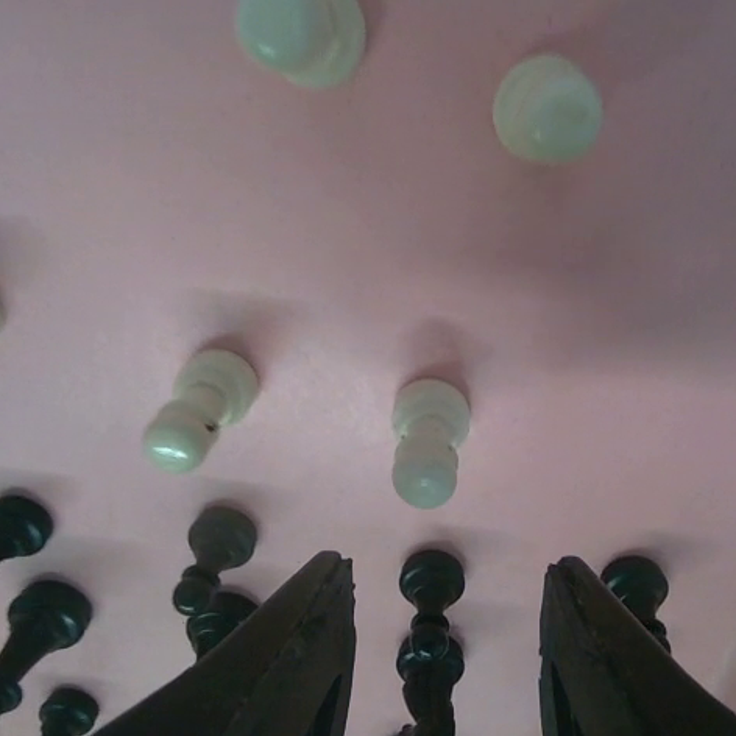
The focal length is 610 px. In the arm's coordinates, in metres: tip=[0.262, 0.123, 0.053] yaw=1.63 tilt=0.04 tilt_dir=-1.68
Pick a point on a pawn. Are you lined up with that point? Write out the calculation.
Pawn: pixel (222, 534)
Where the gripper would land: (462, 447)
Gap right in the image ≈ -0.054 m
Gap up in the image ≈ -0.021 m
Image right, in the arm's axes = (cos(yaw), sin(yaw)) = (cos(1.63), sin(1.63)) = (-0.059, 0.998)
Image up, in the arm's axes = (-sin(yaw), cos(yaw)) = (-0.998, -0.059)
Move = gap right × image right + gap up × image up = -0.054 × (-0.059, 0.998) + (-0.021) × (-0.998, -0.059) = (0.024, -0.053) m
New position = tip + move = (0.262, 0.123) + (0.024, -0.053) = (0.286, 0.070) m
Distance to move = √(0.024² + (-0.053)²) = 0.058 m
Lined up (within 0.02 m)? 0.058 ≥ 0.02, so no
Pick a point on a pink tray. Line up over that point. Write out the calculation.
Pink tray: pixel (686, 320)
Where the gripper would land: (462, 447)
Gap right in the image ≈ 0.043 m
Gap up in the image ≈ 0.031 m
Image right, in the arm's axes = (cos(yaw), sin(yaw)) = (cos(1.63), sin(1.63)) = (-0.059, 0.998)
Image up, in the arm's axes = (-sin(yaw), cos(yaw)) = (-0.998, -0.059)
Move = gap right × image right + gap up × image up = 0.043 × (-0.059, 0.998) + 0.031 × (-0.998, -0.059) = (-0.033, 0.041) m
New position = tip + move = (0.262, 0.123) + (-0.033, 0.041) = (0.229, 0.164) m
Distance to move = √((-0.033)² + 0.041²) = 0.053 m
Lined up already (within 0.02 m)? 0.053 ≥ 0.02, so no
